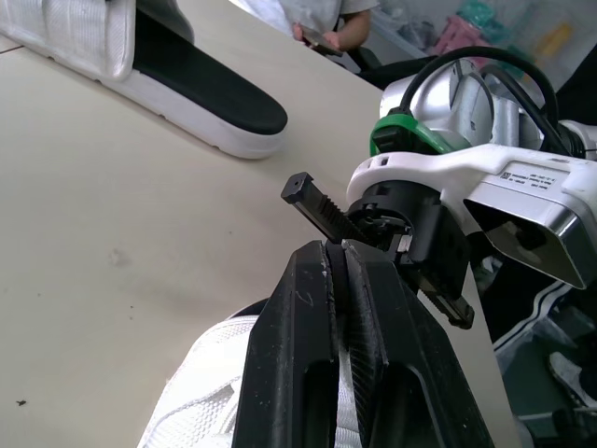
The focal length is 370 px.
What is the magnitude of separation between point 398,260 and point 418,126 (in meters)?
0.066

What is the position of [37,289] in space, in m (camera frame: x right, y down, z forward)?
(-0.103, 0.025, 0.142)

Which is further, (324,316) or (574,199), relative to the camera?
(574,199)

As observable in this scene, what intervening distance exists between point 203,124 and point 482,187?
183 mm

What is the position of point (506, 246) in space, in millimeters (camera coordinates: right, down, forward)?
(83, 9, 147)

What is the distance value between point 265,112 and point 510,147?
19.1 centimetres

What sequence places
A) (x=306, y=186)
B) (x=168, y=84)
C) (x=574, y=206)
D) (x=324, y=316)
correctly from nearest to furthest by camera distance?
(x=324, y=316)
(x=574, y=206)
(x=306, y=186)
(x=168, y=84)

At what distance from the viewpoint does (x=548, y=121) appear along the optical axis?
0.182 metres

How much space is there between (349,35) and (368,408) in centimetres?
107.0

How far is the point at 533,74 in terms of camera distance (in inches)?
7.23

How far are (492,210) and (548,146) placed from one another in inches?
3.16

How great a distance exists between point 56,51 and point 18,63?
0.071ft

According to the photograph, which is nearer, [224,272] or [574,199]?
[574,199]

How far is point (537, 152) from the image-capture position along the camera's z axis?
129 mm

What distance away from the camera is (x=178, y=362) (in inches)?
5.95

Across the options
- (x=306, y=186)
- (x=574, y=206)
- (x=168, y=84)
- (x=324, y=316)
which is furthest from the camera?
(x=168, y=84)

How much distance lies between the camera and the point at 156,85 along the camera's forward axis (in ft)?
0.784

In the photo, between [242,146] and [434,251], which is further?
[242,146]

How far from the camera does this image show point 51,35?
0.217 metres

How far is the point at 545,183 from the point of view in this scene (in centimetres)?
12.2

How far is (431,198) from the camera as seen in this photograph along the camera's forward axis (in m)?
0.153

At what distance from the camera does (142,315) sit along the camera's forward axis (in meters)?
0.157

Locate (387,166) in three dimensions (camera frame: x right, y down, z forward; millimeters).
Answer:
(39, -26, 163)
